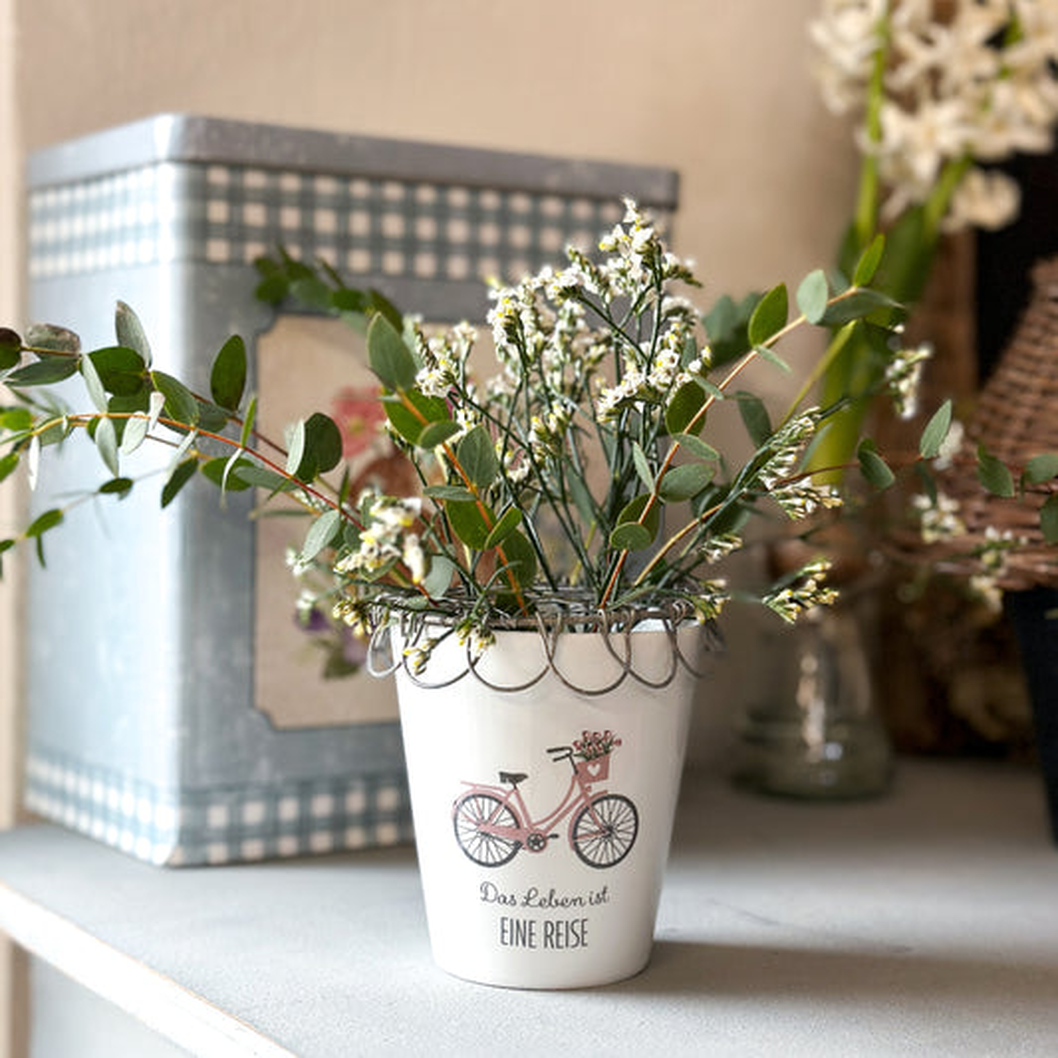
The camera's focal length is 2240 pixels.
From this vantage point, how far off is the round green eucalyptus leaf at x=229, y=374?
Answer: 61.7 centimeters
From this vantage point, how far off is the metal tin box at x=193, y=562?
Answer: 71.6 centimeters
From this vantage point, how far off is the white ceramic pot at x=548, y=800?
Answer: 59.3 centimeters
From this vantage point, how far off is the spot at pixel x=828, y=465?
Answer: 92.1 centimeters
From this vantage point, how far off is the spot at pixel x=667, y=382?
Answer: 58.8 centimeters
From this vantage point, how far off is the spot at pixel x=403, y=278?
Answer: 74.9 centimeters
